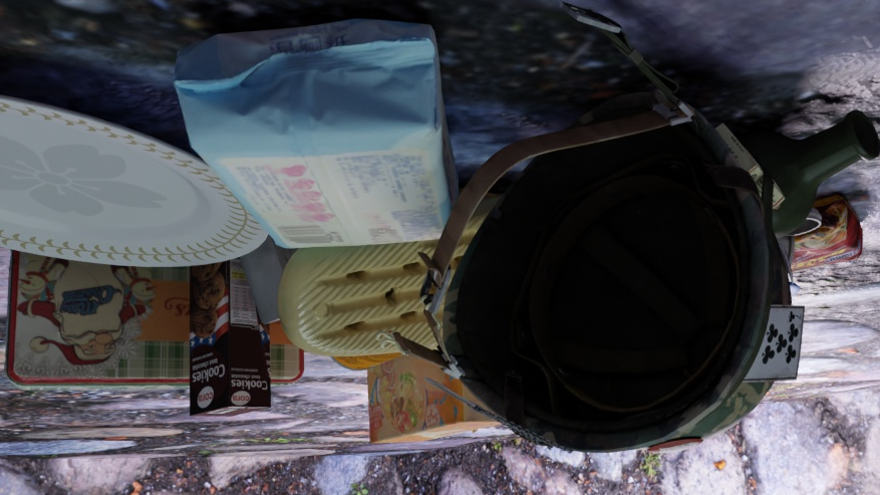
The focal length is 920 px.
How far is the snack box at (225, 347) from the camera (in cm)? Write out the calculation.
Edges: (226, 261), (230, 411)
Real size: about 10.6 cm
Size in the image = sqrt((230 - 226)^2 + (411 - 261)^2) = 150 px
Distance from the camera = focal length * real size / size in the image = 920 * 10.6 / 150 = 65.0 cm
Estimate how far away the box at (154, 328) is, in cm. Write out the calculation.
Edges: (6, 341), (303, 353)
Real size: about 22.6 cm
Size in the image = sqrt((303 - 6)^2 + (353 - 341)^2) = 297 px
Distance from the camera = focal length * real size / size in the image = 920 * 22.6 / 297 = 70.0 cm
